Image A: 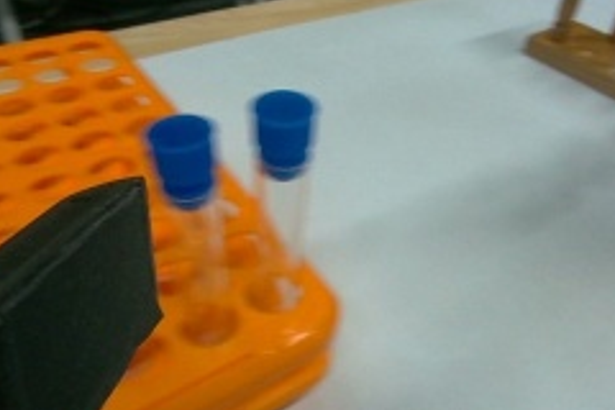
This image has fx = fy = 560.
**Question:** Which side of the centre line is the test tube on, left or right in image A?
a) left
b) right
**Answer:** a

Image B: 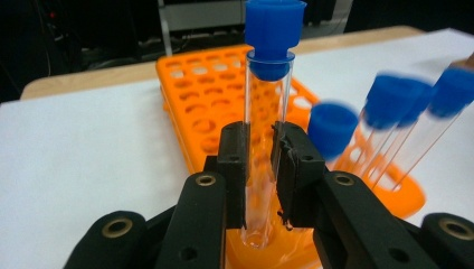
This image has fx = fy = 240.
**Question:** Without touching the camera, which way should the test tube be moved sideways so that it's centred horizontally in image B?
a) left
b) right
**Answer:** a

